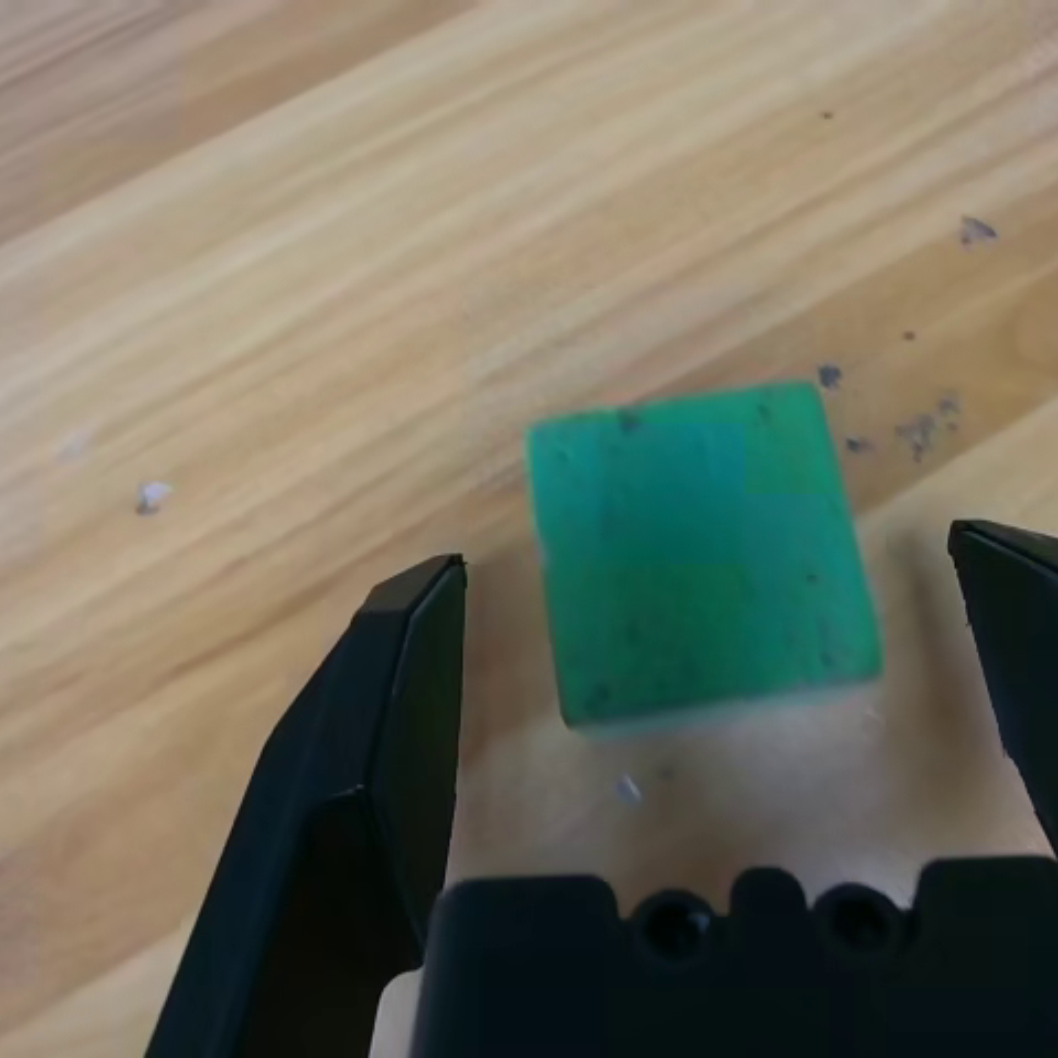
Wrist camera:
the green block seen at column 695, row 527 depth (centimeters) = 11
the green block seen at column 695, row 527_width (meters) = 0.04
